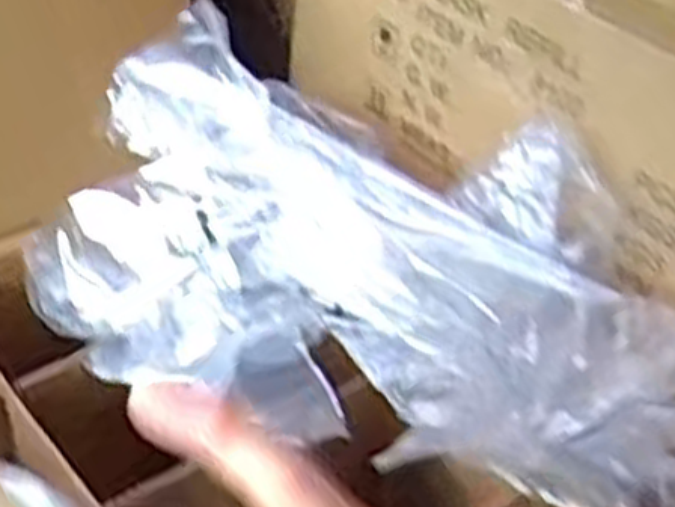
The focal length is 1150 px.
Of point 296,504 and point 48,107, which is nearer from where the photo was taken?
point 296,504

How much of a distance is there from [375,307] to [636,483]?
0.179 meters

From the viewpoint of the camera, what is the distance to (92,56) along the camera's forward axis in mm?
785

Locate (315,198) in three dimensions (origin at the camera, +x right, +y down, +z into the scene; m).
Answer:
(-0.013, -0.032, 0.666)

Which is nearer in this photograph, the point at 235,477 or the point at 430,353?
the point at 235,477

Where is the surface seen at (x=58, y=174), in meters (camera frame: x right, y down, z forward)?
(-0.189, -0.053, 0.767)

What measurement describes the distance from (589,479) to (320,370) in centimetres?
16.1

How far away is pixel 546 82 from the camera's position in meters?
0.706

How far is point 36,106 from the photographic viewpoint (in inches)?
29.82

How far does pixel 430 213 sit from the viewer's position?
685 mm

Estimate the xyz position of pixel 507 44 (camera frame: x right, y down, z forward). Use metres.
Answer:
(0.106, -0.131, 0.721)

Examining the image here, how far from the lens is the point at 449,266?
25.20 inches

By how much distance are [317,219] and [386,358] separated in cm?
9.7

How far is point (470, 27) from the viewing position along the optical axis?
2.426 ft

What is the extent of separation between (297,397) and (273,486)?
40.6 cm

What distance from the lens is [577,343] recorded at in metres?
0.615

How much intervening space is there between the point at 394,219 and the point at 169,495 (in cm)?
20.7

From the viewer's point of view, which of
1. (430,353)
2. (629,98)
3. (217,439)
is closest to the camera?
(217,439)

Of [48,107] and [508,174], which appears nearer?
[508,174]

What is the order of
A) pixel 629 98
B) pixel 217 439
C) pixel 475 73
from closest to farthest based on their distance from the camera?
pixel 217 439
pixel 629 98
pixel 475 73

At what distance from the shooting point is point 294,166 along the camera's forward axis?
0.668m

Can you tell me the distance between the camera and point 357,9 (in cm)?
81.7

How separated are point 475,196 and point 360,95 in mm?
186
